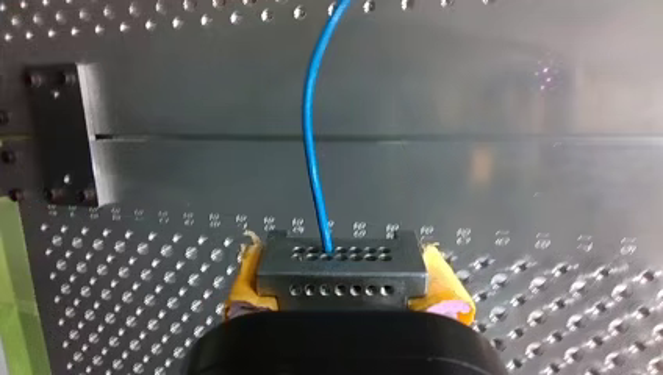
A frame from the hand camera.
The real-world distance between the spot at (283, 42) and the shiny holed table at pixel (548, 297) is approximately 0.203 m.
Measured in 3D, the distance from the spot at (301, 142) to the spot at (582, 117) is 0.149 m.
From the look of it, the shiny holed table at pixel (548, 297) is 0.256 m from the camera.
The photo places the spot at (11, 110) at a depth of 0.344 m.
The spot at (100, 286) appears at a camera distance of 0.358 m.
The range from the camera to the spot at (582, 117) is 0.230 m.
